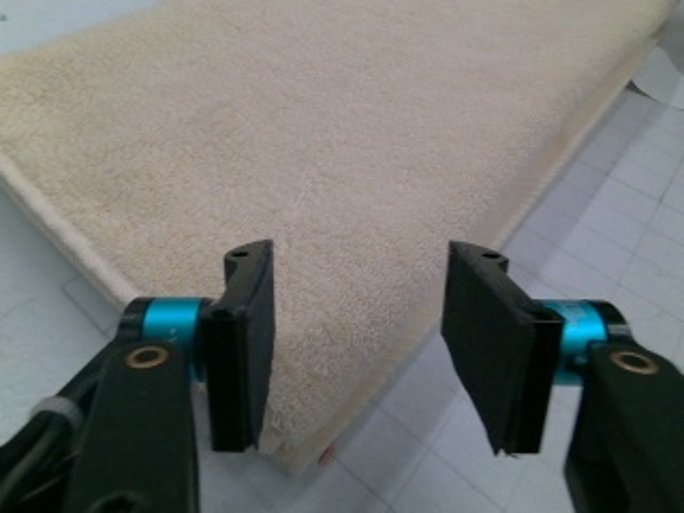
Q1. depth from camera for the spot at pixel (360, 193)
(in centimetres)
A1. About 15.3 centimetres.

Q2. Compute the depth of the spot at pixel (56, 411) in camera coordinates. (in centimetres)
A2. About 6.1 centimetres.

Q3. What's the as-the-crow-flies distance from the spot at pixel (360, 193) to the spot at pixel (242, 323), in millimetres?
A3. About 90 millimetres.

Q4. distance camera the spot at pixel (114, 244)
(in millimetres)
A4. About 130 millimetres.

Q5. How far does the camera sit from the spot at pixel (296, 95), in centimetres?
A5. About 18.4 centimetres.

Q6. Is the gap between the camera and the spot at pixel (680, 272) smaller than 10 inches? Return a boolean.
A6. True

